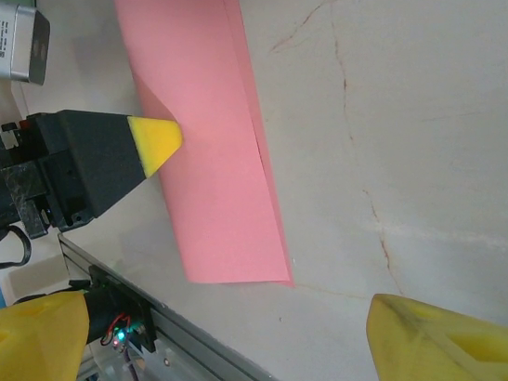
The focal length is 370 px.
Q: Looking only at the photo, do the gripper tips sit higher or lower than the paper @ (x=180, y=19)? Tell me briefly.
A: In the photo, the gripper tips appear lower than the paper @ (x=180, y=19).
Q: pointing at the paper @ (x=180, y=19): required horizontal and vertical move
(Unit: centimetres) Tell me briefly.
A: It needs 3.0 centimetres left and 6.0 centimetres up.
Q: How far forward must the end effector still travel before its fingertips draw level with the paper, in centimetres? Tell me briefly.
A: The paper: 18.1 centimetres.
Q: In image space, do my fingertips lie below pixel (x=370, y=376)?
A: No.
